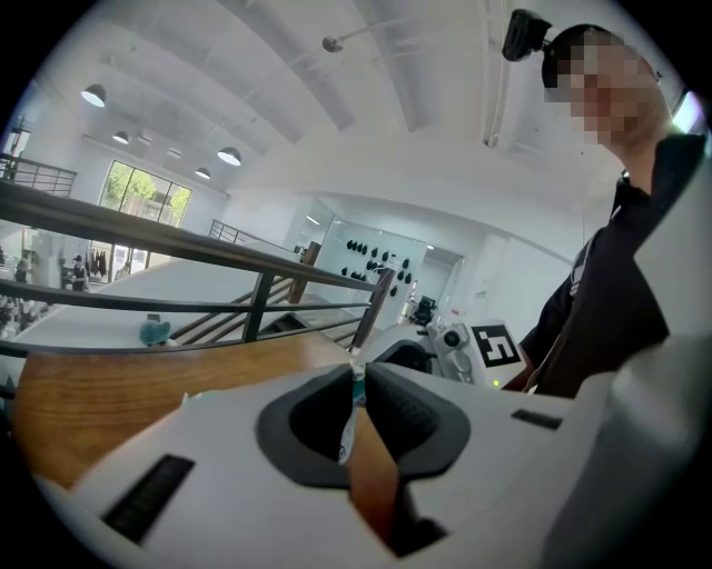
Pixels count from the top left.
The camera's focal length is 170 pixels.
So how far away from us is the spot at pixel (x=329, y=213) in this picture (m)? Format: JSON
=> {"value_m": 4.490}
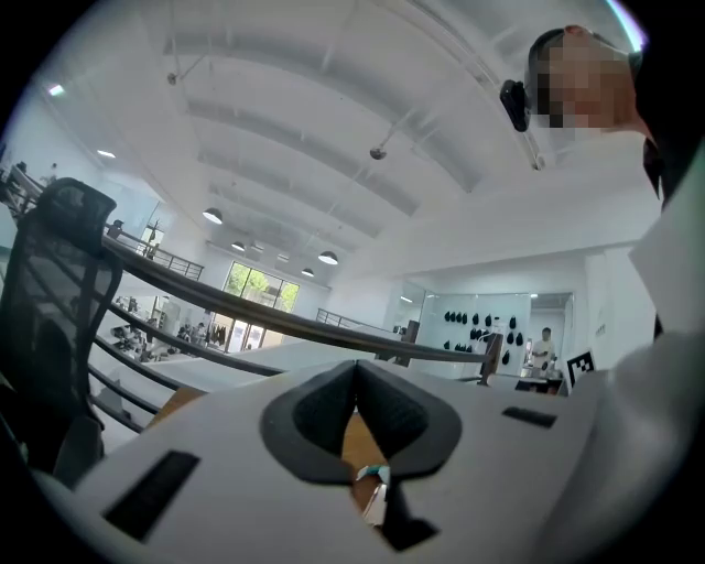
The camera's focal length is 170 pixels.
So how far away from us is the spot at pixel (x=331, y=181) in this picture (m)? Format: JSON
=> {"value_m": 3.471}
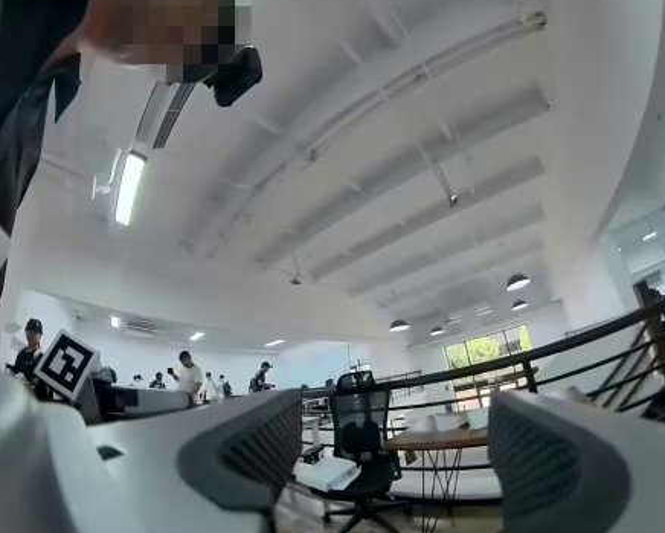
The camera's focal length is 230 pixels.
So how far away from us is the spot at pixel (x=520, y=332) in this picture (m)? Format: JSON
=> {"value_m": 5.026}
